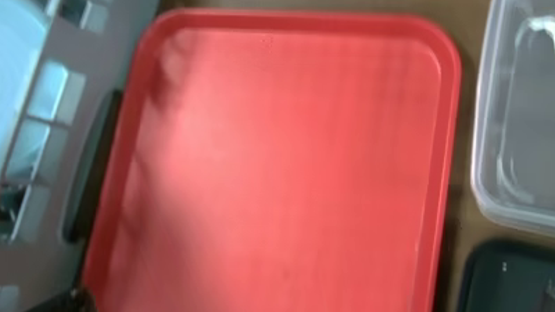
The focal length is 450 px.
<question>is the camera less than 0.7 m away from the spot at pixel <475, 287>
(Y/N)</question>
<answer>Y.</answer>
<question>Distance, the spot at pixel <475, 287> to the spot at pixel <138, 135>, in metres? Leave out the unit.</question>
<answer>0.320</answer>
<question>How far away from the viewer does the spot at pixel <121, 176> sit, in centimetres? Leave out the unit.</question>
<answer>43.1</answer>
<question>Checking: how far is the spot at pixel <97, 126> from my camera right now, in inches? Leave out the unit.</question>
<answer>16.8</answer>
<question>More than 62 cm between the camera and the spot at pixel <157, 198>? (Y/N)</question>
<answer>N.</answer>
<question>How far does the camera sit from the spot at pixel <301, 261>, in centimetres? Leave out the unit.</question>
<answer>36.3</answer>
